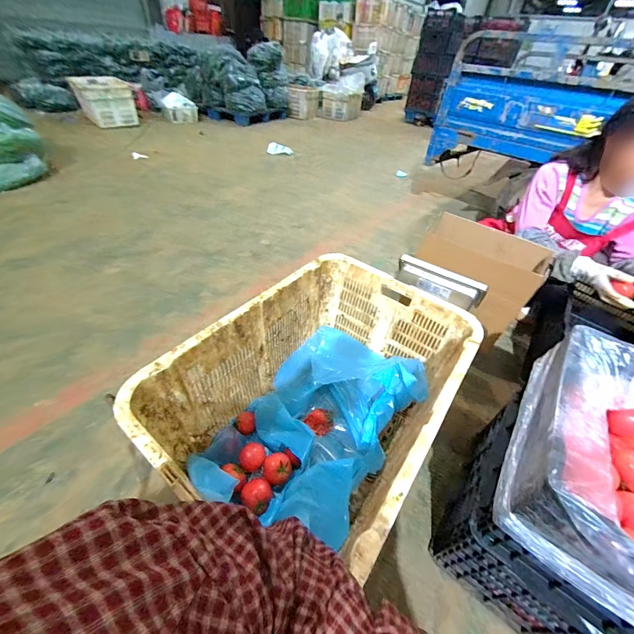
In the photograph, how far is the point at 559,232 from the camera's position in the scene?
41.94 inches

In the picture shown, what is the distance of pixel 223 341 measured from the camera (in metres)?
0.657

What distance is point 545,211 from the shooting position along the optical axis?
3.383 ft

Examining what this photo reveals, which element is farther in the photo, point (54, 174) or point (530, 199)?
point (54, 174)

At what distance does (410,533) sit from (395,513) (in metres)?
0.388

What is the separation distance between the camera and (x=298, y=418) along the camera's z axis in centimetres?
86.7

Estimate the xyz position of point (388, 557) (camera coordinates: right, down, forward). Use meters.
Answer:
(0.162, 0.543, 0.666)

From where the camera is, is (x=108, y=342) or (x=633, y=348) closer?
(x=633, y=348)

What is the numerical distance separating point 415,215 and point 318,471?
1.786 meters

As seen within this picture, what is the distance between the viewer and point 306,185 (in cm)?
230.1

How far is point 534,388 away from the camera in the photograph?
57.8cm

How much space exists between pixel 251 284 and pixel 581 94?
1775 millimetres

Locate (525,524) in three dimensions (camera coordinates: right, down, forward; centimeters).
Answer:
(29.7, 29.6, 42.1)

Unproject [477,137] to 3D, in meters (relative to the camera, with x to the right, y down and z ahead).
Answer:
(0.919, -1.026, 1.688)

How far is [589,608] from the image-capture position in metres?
0.440

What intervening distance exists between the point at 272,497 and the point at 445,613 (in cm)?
42.3

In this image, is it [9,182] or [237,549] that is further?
[9,182]

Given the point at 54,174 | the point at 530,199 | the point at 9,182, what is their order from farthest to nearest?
the point at 54,174 > the point at 9,182 > the point at 530,199

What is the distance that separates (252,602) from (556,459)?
0.400 metres

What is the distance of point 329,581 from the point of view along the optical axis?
0.824ft

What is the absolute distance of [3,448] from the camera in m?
0.807

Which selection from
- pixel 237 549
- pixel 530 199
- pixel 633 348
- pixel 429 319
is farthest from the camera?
pixel 530 199

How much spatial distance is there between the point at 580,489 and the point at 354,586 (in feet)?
1.000
